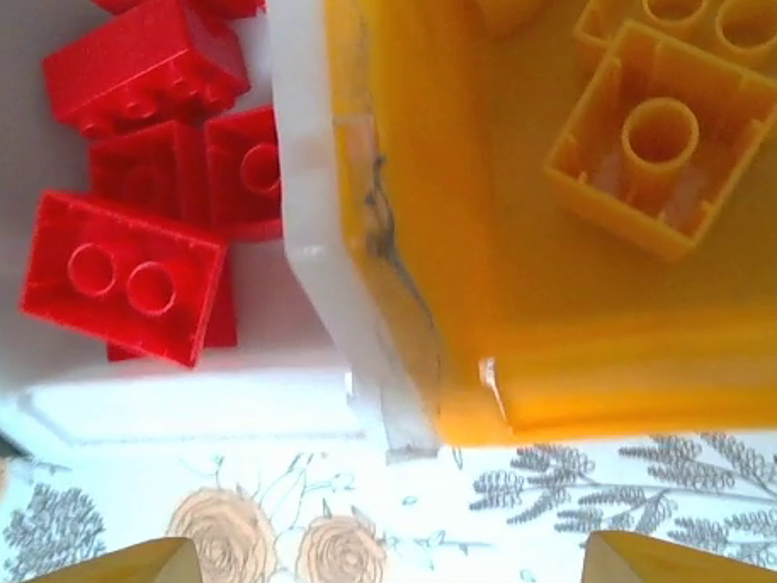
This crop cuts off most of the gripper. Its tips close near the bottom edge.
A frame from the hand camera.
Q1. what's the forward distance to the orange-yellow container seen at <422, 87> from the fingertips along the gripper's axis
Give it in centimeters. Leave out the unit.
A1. 5.5

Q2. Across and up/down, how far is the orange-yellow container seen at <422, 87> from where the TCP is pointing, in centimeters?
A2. right by 0.6 / up by 5.8

